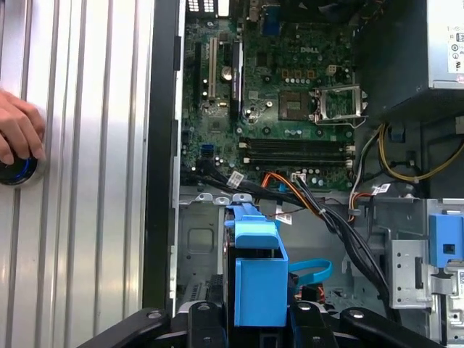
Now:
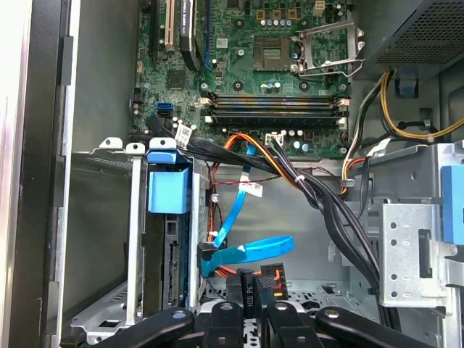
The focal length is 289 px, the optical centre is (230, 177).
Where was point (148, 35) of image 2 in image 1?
[191, 85]
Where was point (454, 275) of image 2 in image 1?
[437, 287]
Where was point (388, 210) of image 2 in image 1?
[395, 244]
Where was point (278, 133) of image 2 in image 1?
[301, 171]
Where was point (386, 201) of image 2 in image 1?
[387, 231]
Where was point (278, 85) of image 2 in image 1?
[299, 132]
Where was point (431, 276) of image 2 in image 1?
[422, 287]
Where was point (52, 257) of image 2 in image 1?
[168, 281]
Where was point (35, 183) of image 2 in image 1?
[156, 229]
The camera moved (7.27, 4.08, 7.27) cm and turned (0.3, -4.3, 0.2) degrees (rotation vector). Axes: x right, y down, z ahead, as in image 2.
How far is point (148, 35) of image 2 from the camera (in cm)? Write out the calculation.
Match in image 1: (191, 85)
Lens distortion: small
Without the rotation = (191, 85) rotated by (-0.3, 4.3, -0.2) degrees = (213, 87)
Disparity in x = 213 - 148 = 65 px
Pixels from centre = 213 - 230 = -17 px
Depth = (focal length · move right - pixels from centre · move ahead) / disparity = (289 · 7.27 - (-17) · 7.27) / 65 = (2101.03 - (-123.59)) / 65 = 2224.62 / 65 = 34.2 cm
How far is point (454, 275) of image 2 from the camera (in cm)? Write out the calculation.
Match in image 1: (437, 287)
Lens distortion: small
Without the rotation = (437, 287) rotated by (-0.3, 4.3, -0.2) degrees = (473, 295)
Disparity in y = 295 - 275 = 20 px
Pixels from centre = 295 - 177 = 118 px
Depth = (focal length · move down - pixels from centre · move ahead) / disparity = (289 · 4.08 - 118 · 7.27) / 20 = (1179.12 - 857.86) / 20 = 321.26 / 20 = 16.1 cm
